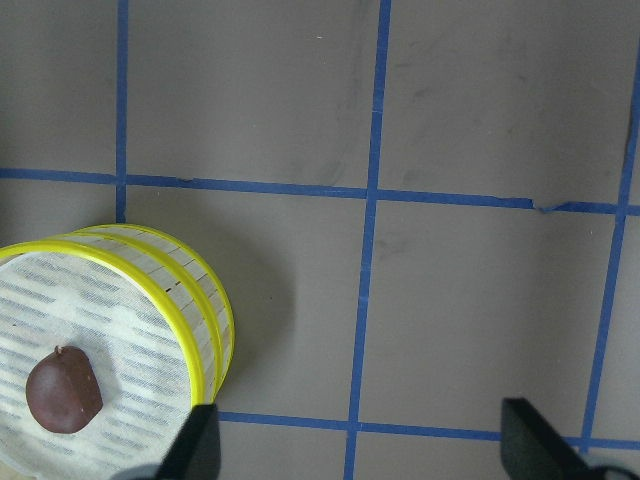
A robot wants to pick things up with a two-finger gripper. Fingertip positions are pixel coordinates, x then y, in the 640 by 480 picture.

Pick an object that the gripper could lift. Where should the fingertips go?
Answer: [[52, 345], [91, 428]]

